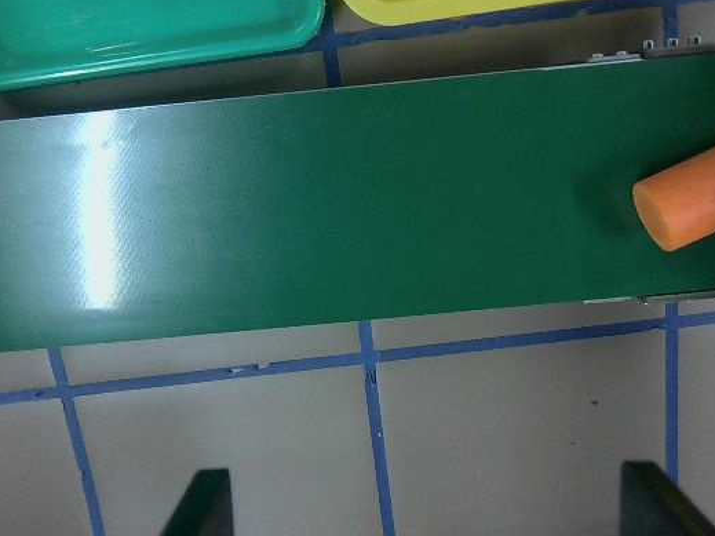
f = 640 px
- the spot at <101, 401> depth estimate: 522mm
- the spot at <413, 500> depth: 540mm
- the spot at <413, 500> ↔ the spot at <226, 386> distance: 183mm
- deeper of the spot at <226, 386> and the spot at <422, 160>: the spot at <226, 386>
